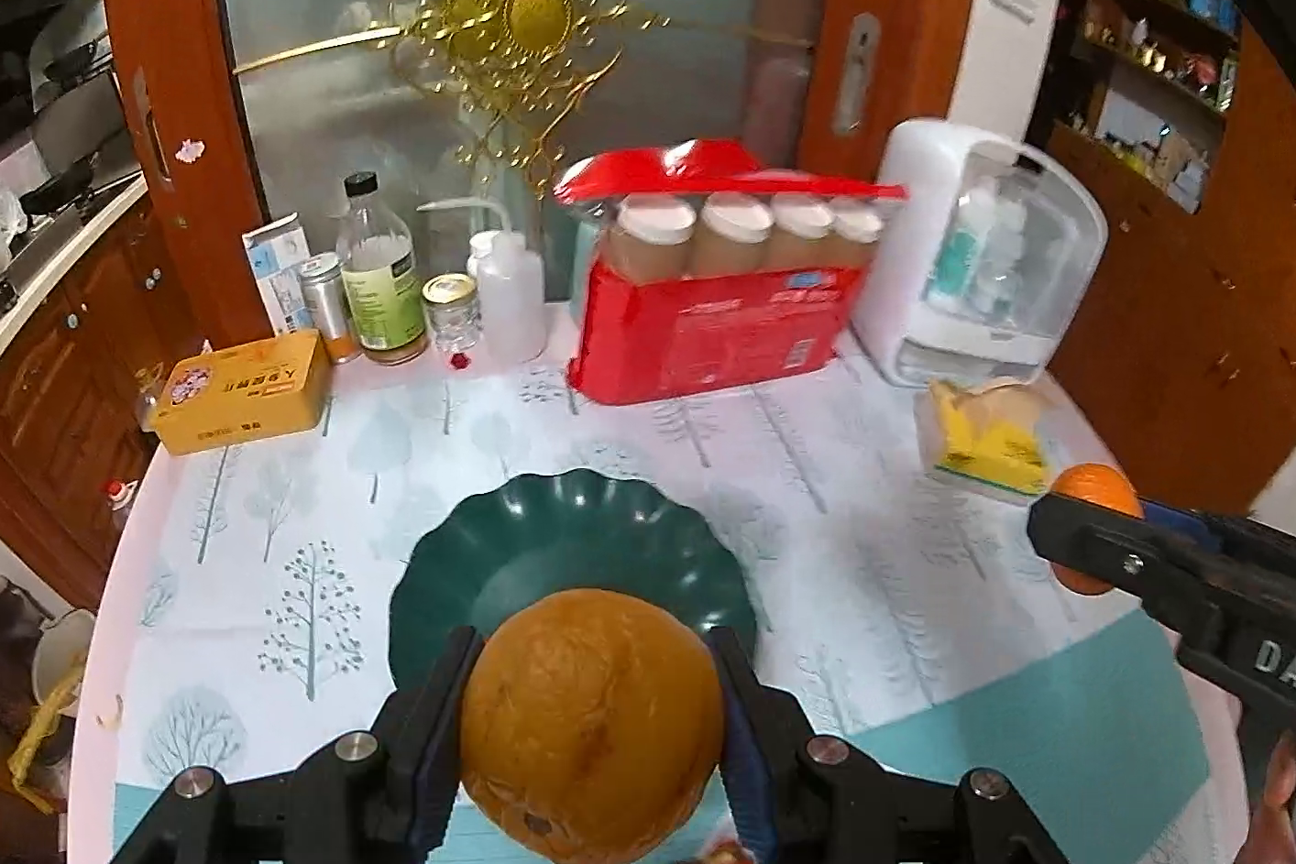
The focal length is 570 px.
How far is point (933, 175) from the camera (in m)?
0.376
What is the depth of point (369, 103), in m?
0.427
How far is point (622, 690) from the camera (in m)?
0.083
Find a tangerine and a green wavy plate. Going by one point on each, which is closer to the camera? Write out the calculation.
Tangerine: at (594, 707), depth ≈ 8.0 cm
Green wavy plate: at (522, 541), depth ≈ 40.8 cm
Depths: 8.0 < 40.8
Answer: tangerine
